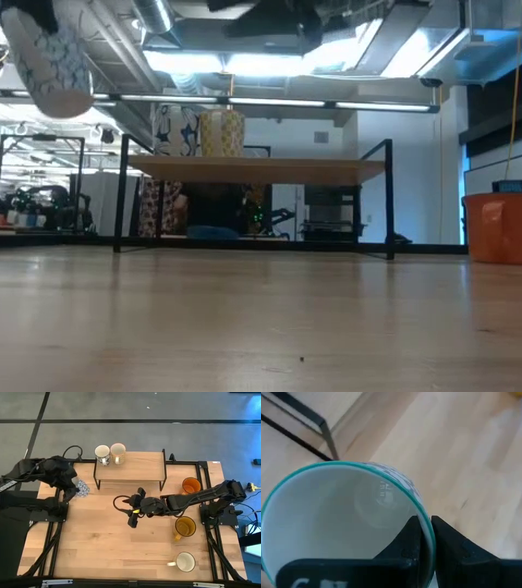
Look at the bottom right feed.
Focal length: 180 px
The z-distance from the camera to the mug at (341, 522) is 139 millimetres.
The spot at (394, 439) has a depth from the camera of 391 millimetres.
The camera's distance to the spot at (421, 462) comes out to 395 millimetres.
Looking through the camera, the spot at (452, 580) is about 62 millimetres away.
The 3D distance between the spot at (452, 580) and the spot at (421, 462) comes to 349 millimetres.
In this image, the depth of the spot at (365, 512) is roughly 153 millimetres.
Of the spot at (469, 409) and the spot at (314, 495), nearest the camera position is the spot at (314, 495).
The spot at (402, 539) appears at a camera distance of 73 millimetres.
